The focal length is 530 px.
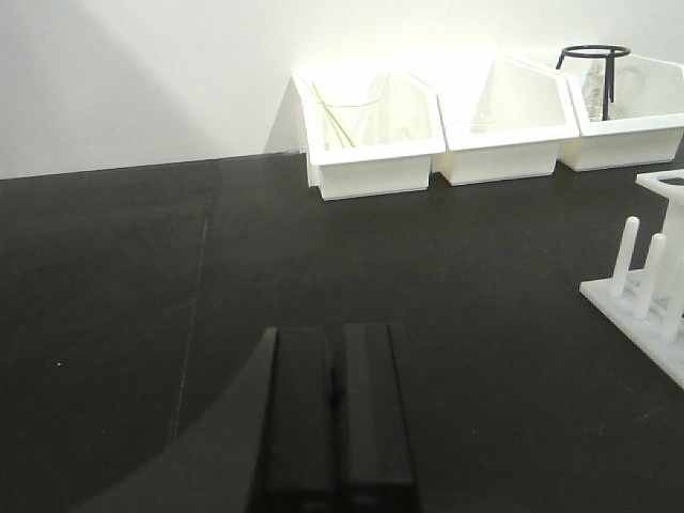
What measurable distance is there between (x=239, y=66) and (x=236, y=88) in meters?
0.031

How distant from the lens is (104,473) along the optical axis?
1.007 feet

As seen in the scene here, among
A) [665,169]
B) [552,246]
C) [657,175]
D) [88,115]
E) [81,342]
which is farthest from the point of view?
[88,115]

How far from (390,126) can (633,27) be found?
40.7 cm

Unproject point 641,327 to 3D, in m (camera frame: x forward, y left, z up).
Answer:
(0.381, -0.224, -0.067)

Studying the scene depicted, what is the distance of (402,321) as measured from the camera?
1.372 feet

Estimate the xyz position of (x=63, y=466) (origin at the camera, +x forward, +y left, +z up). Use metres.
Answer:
(0.314, 0.157, -0.137)

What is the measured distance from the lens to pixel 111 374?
15.13 inches

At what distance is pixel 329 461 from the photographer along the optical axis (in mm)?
79

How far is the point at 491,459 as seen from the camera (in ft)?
0.962

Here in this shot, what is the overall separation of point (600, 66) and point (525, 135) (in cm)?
17.5

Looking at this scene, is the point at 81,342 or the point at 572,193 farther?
the point at 572,193

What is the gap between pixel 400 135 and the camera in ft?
2.388

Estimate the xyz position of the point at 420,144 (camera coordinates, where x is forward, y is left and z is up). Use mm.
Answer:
(599, -104, 102)

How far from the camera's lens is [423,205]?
1.982 ft

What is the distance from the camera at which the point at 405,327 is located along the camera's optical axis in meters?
0.411

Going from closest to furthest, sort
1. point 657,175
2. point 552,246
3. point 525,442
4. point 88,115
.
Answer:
1. point 525,442
2. point 657,175
3. point 552,246
4. point 88,115

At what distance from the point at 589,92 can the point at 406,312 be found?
0.461 meters

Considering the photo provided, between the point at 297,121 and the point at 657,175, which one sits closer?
the point at 657,175

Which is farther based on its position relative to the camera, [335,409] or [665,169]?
[665,169]

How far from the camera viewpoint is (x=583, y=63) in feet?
2.297

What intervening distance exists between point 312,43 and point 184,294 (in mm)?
441

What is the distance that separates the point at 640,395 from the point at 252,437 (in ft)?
1.117
